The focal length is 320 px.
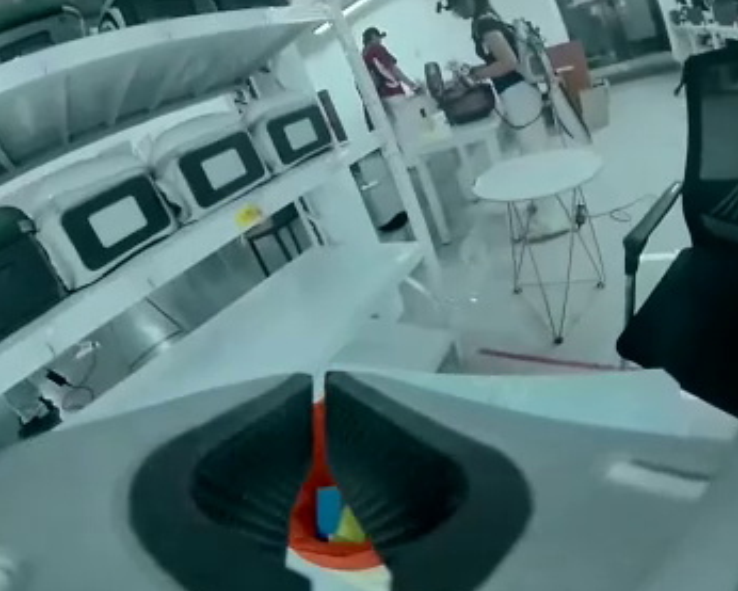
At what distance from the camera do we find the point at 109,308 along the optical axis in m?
0.439

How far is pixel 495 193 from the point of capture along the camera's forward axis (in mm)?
1097

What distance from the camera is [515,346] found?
4.562 ft

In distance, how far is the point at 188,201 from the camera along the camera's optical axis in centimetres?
66.6

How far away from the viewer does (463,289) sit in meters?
1.853

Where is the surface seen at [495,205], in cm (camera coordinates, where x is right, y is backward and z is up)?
(104.5, -248.8, 68.9)

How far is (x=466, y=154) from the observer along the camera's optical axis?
253.3 cm

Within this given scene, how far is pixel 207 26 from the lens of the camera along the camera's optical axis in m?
0.457

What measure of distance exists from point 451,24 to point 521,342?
4246 mm

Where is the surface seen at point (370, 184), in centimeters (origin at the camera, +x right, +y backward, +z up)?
(3.3, -362.5, 129.9)

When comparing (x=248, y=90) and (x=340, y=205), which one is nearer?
(x=248, y=90)

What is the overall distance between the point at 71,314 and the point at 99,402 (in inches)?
27.28

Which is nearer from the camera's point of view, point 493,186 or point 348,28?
point 348,28

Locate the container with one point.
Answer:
(325,553)

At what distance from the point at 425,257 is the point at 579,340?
29.51 inches

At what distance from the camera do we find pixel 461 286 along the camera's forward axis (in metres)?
1.869

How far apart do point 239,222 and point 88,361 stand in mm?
2633

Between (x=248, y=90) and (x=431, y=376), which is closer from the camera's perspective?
(x=431, y=376)
